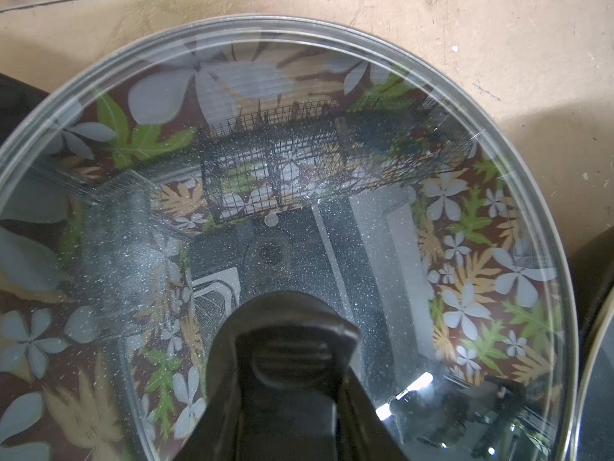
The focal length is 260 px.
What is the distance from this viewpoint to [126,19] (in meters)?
0.21

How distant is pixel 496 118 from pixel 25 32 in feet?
1.38

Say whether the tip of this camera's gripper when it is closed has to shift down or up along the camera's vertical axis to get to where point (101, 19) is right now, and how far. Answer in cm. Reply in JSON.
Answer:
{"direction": "up", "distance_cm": 21.9}

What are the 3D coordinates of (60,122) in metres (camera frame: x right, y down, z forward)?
(-0.122, -0.050, 0.119)

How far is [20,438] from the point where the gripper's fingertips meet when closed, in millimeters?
166

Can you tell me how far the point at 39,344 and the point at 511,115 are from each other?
0.40 m

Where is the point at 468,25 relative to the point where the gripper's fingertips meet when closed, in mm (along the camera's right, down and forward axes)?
(154, -227, 150)

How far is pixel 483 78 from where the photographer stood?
246 millimetres

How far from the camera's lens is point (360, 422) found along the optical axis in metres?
0.06

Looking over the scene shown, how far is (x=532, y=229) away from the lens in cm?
15.1

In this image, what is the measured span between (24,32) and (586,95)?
51.0cm

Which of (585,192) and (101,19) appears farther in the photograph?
(585,192)

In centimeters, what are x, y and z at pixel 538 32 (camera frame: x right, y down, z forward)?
(21.8, -17.5, 25.5)

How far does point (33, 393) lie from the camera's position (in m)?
0.14

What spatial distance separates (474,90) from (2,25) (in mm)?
417

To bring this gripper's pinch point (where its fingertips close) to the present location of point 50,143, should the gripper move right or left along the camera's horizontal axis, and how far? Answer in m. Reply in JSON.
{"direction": "left", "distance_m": 0.125}

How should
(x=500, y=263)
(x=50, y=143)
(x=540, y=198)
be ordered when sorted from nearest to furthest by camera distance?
(x=50, y=143) → (x=540, y=198) → (x=500, y=263)

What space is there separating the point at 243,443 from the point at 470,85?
0.30 meters

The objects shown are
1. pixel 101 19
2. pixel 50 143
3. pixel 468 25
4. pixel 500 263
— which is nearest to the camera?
pixel 50 143

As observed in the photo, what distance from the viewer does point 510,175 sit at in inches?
5.88

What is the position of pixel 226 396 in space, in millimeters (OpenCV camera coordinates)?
(-22, 41, 68)

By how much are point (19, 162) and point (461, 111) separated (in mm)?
227

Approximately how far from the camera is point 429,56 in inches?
9.43

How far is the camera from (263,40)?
0.427 ft

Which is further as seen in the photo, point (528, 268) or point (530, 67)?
point (530, 67)

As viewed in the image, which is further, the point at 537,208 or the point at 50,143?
the point at 537,208

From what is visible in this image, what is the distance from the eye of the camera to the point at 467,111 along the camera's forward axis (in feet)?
0.47
